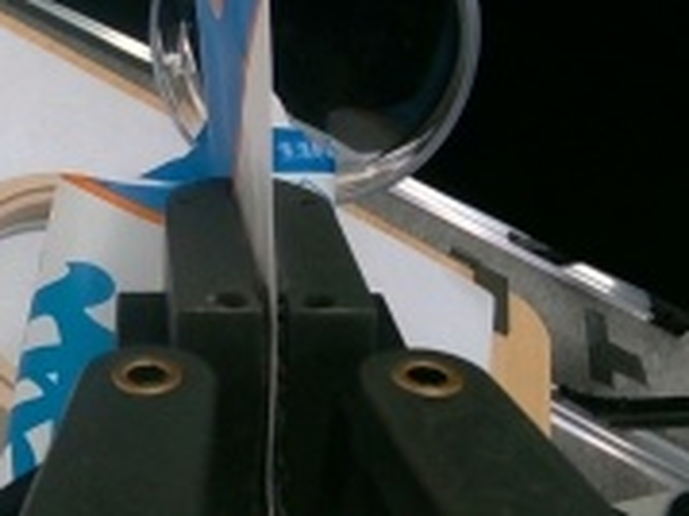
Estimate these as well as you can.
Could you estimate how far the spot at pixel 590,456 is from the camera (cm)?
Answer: 145.6
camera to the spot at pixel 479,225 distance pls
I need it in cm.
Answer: 164.9
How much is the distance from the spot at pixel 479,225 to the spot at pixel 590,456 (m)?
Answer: 0.456
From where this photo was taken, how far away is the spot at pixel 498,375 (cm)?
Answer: 41.7
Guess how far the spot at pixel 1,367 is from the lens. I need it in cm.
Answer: 16.1
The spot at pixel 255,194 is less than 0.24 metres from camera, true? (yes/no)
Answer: Yes
